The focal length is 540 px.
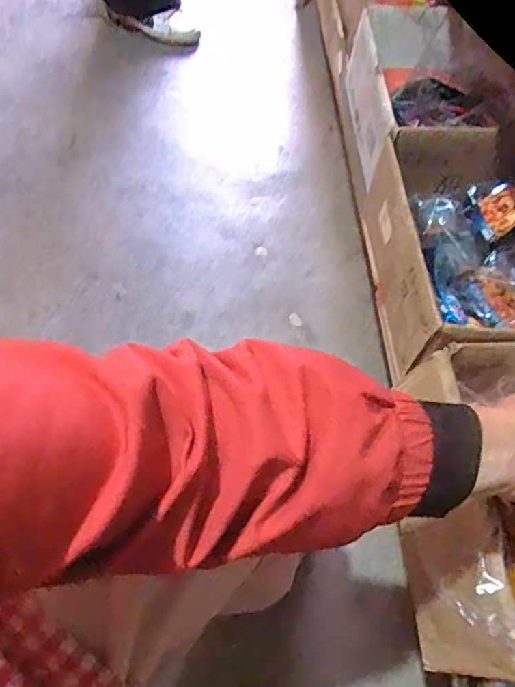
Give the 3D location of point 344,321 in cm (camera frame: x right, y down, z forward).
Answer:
(14.5, -3.6, 91.2)

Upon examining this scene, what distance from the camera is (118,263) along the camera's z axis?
3.099ft

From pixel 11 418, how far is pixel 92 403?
0.038 meters

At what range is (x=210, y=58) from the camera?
121.8 centimetres

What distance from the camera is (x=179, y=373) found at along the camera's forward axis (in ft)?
0.799

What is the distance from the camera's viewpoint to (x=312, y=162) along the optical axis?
104.4cm

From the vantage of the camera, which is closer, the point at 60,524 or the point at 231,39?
the point at 60,524

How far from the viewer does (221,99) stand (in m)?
1.228

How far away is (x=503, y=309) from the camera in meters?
0.646

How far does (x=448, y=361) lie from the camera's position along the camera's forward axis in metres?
0.513

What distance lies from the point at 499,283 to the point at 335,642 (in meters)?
0.489

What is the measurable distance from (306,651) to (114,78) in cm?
108.4

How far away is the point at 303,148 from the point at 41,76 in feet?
1.793

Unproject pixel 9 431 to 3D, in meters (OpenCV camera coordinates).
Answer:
(-0.079, 0.028, 0.168)

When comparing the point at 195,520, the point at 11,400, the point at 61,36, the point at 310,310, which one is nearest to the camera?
the point at 11,400

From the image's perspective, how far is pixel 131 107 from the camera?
1096 mm

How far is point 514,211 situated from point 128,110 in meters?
0.784

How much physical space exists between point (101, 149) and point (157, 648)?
0.947 m

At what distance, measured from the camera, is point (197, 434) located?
23.3 cm

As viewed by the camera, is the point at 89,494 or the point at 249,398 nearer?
the point at 89,494

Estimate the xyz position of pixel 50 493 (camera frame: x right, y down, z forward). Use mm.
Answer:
(-70, 51, 178)

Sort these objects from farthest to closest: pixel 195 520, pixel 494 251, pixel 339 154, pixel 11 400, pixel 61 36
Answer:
pixel 61 36
pixel 339 154
pixel 494 251
pixel 195 520
pixel 11 400

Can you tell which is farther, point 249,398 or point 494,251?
point 494,251
